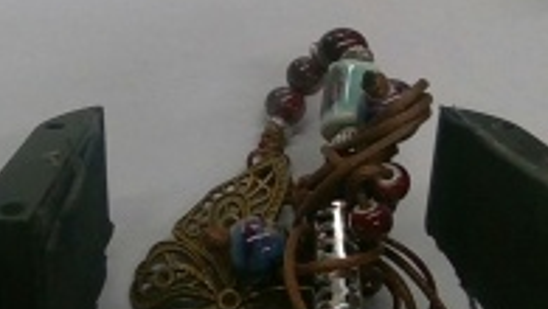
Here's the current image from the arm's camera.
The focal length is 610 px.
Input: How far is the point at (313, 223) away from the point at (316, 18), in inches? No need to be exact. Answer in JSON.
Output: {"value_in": 3}
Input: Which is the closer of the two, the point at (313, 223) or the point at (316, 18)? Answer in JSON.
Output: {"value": "point at (313, 223)"}
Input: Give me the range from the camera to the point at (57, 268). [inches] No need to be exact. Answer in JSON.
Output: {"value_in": 3}
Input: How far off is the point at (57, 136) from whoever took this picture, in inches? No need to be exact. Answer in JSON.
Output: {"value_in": 3}
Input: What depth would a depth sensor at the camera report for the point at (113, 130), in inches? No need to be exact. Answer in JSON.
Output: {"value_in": 5}
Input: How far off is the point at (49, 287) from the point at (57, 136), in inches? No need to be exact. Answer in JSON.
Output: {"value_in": 1}
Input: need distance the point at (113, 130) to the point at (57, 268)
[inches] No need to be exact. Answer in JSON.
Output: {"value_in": 2}
